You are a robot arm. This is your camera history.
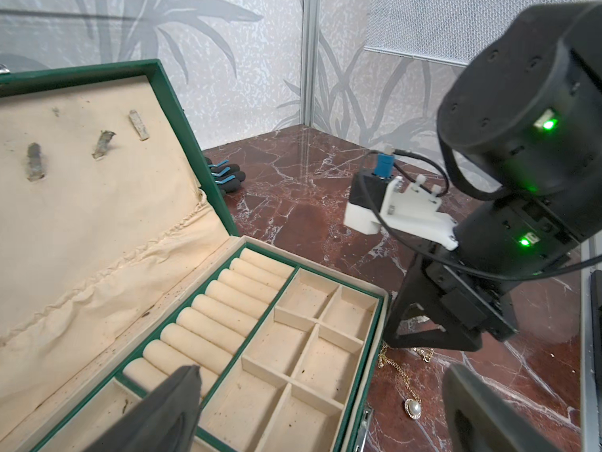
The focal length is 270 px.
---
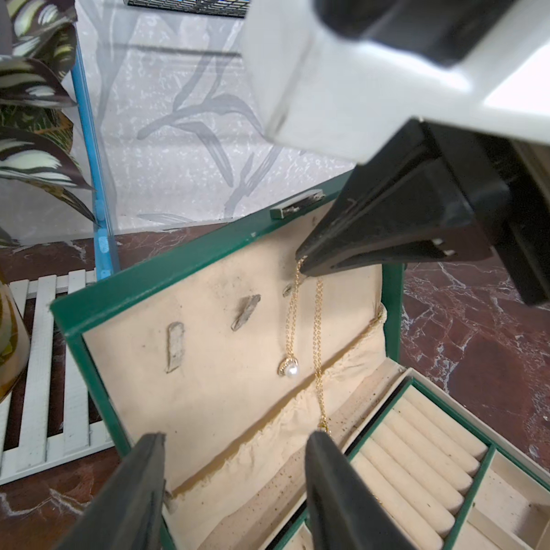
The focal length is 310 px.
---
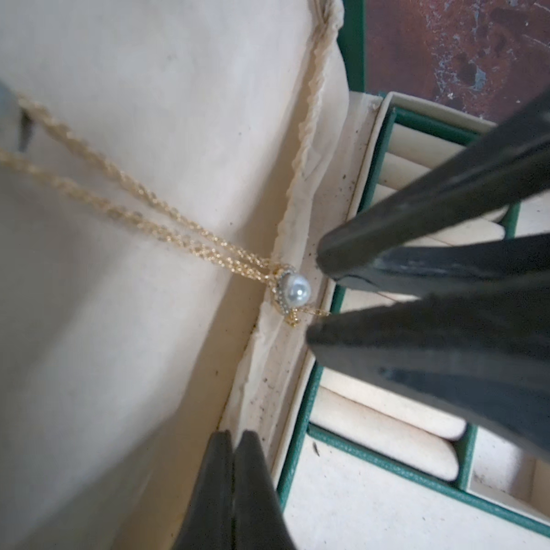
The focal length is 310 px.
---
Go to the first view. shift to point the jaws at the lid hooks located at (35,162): 0.20 m to the left / 0.04 m up
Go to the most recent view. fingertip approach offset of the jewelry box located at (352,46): 0.10 m
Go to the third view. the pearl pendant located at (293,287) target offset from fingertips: 0.02 m to the right / 0.04 m up / 0.03 m forward
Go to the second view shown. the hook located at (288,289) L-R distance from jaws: 0.03 m to the right
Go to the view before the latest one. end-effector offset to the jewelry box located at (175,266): 0.02 m to the left / 0.03 m up / 0.05 m forward
